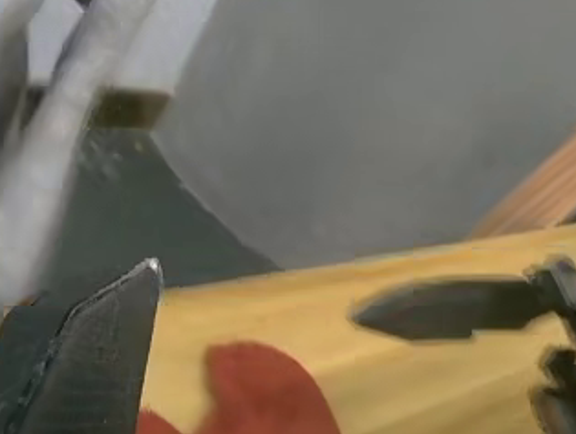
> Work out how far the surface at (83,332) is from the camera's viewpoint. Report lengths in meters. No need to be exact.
0.08 meters
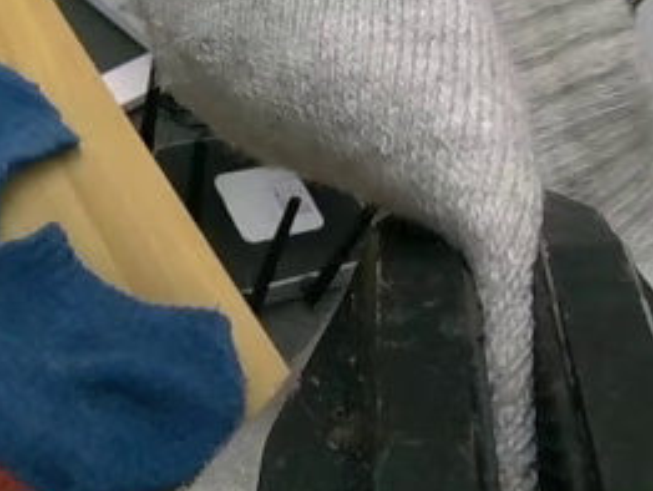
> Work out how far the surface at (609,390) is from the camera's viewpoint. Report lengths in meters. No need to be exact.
0.06 meters
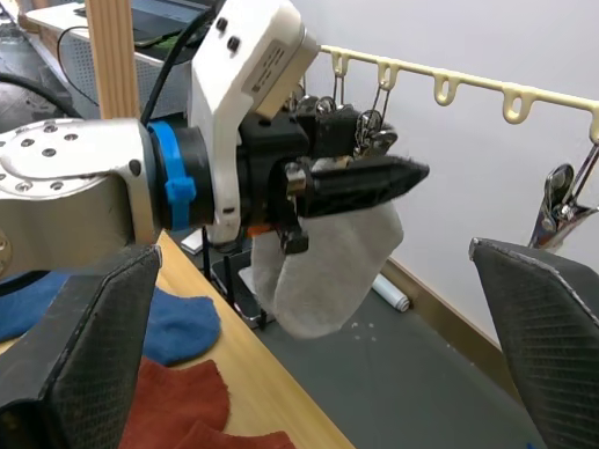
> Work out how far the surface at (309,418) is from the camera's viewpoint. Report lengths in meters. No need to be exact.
0.33 meters
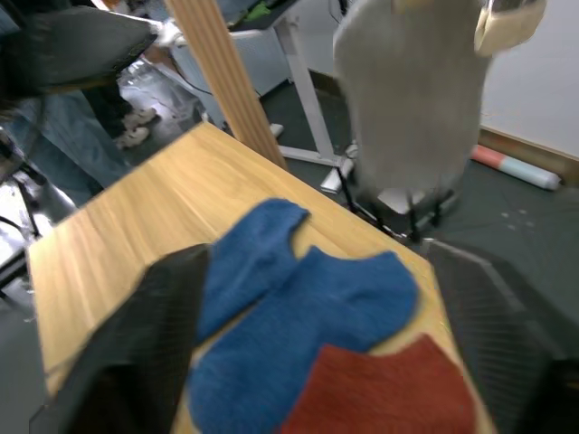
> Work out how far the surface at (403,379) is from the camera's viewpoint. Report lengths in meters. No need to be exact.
0.20 meters
